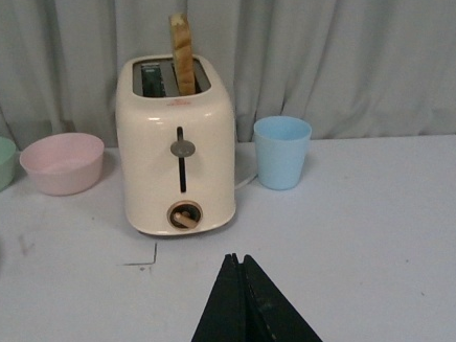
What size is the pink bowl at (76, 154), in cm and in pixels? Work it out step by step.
Physical span ≈ 11.4 cm
Edges: (21, 164), (101, 164)
Apparent span = 101 − 21 = 80 px
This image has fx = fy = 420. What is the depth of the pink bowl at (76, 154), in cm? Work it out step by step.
Depth = focal length × physical span ÷ apparent span = 420 × 11.4 ÷ 80 = 59.9 cm
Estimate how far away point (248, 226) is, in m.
0.514
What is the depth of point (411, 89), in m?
0.641
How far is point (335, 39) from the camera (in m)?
0.589
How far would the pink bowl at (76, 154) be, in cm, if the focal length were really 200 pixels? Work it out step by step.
Depth = focal length × physical span ÷ apparent span = 200 × 11.4 ÷ 80 = 28.5 cm
